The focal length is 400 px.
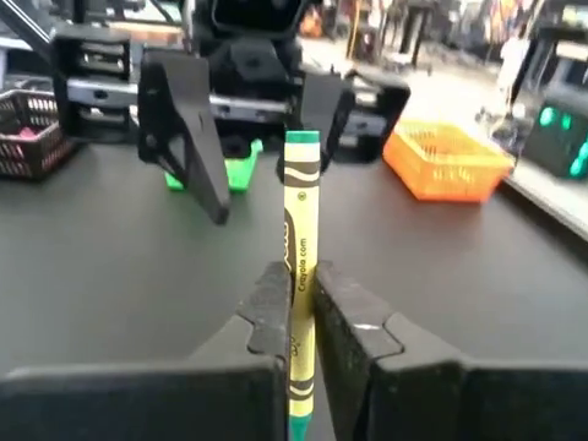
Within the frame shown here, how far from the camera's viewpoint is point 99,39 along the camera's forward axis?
17.0cm

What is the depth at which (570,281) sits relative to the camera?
38.1cm

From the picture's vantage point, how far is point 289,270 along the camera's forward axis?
0.102m

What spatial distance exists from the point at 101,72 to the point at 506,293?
347 mm

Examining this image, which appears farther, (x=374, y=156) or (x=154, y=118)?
(x=374, y=156)

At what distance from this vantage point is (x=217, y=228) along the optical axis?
1.255 ft

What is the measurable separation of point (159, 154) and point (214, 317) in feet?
0.438

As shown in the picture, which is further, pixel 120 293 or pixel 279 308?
pixel 120 293

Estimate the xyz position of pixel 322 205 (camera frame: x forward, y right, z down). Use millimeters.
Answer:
(451, 31, -17)

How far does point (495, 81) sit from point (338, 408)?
4.812 meters

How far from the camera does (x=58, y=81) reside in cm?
17.2

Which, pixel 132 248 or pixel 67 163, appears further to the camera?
pixel 67 163

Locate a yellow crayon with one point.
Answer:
(299, 305)

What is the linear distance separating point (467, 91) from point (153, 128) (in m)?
4.769

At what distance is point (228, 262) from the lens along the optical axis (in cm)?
33.7

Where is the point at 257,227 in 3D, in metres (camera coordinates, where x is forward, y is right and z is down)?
(0.392, -0.036, 0.007)

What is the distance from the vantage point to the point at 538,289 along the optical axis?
363 mm

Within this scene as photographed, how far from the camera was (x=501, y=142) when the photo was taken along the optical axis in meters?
3.417
